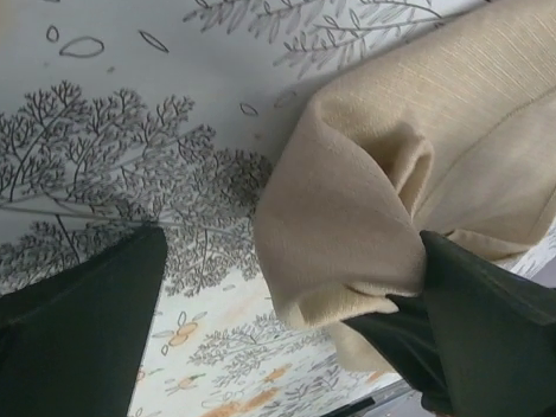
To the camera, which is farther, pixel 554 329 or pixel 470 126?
pixel 470 126

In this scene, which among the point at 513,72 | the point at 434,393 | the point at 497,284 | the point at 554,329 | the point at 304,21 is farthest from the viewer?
the point at 434,393

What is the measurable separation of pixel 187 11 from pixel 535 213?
0.992 feet

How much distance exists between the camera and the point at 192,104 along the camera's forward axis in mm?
122

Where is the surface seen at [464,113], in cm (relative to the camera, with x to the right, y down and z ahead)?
(7.4, -3.8, 18.1)

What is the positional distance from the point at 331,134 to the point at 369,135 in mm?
27

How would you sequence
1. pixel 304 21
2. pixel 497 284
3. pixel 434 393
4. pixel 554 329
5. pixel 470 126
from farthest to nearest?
pixel 434 393 > pixel 470 126 > pixel 304 21 > pixel 497 284 > pixel 554 329

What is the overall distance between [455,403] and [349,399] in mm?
466

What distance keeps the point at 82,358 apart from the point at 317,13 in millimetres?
99

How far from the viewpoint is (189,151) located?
133 mm

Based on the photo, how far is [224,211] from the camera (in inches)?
6.41

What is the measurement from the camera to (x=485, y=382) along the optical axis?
0.10m

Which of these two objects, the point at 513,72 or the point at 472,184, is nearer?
the point at 513,72

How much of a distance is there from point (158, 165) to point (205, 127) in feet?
0.06

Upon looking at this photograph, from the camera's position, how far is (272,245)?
0.479 feet

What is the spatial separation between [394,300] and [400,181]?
8.5 centimetres

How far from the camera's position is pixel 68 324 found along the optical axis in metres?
0.09

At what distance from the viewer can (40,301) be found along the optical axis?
3.44 inches

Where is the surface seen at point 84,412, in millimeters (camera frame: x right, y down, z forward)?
(-40, 42, 98)

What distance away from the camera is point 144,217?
0.14 metres

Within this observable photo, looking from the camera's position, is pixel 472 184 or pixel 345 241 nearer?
pixel 345 241

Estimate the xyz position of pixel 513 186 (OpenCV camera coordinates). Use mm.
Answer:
(148, -14, 285)

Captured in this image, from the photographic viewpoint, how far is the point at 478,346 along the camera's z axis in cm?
10.1
